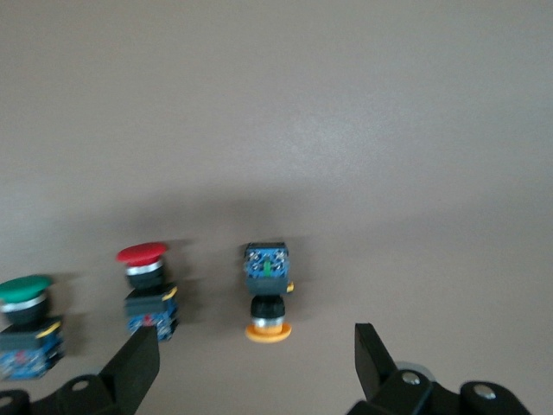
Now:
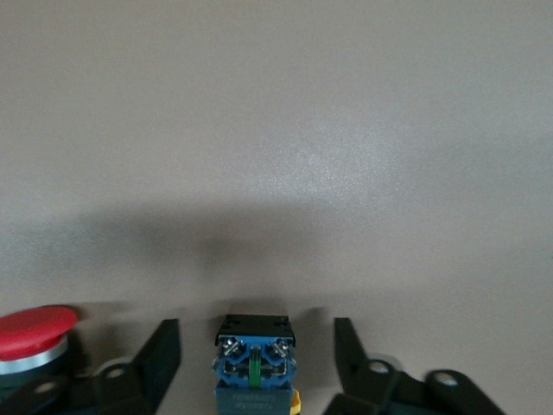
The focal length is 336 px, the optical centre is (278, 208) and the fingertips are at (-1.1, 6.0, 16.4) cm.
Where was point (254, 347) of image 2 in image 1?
[266, 255]
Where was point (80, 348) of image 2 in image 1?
[167, 266]
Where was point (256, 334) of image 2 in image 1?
[267, 247]
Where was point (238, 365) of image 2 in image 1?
[258, 265]
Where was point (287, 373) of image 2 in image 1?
[284, 268]
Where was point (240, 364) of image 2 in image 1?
[259, 264]
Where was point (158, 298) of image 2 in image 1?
[209, 236]
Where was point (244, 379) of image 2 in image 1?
[261, 272]
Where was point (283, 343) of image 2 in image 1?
[281, 252]
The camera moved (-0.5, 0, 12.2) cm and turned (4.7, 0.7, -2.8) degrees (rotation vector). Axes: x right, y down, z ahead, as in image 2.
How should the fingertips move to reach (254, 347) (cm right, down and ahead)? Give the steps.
Same point in image 1: (266, 255)
Lens distortion: small
Without the rotation = (266, 255) rotated by (-4.7, -0.7, 2.8) degrees = (259, 283)
Shift in y = 283 - 347 = -64 px
Pixels from centre = 283 - 208 = 75 px
Depth = (focal length × move down - pixels from centre × move ahead) / shift = (336 × 0 - 75 × 12.2) / (-64) = (0 - 915) / (-64) = -915 / (-64) = 14.3 cm
Right of the camera = (x - centre x) × depth / focal length = (254 - 278) × 14.3 / 336 = -1.0 cm
Down from the camera = (y - centre y) × depth / focal length = (347 - 208) × 14.3 / 336 = 5.9 cm
From the fingertips = (right, down, depth) - fingertips = (-1.0, 5.9, 14.3) - (-1.1, 6.0, 16.4) = (0.1, -0.1, -2.1) cm
Between the fingers? yes
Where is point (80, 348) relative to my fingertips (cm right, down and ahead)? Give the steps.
Same point in image 1: (167, 266)
Lens distortion: small
Without the rotation = (167, 266) rotated by (-4.7, -0.7, 2.8) degrees = (157, 289)
Shift in x = 157 - 80 = 77 px
Pixels from centre = 157 - 278 = -121 px
Depth = (focal length × move right - pixels from centre × move ahead) / shift = (336 × (-0.5) - (-121) × 12.2) / 77 = (-168 - (-1476.2)) / 77 = 1308.2 / 77 = 17.0 cm
Right of the camera ≈ -10.2 cm
Down from the camera ≈ 7.2 cm
From the fingertips = (right, down, depth) - fingertips = (-10.2, 7.2, 17.0) - (-1.1, 6.0, 16.4) = (-9.1, 1.2, 0.6) cm
Between the fingers? no
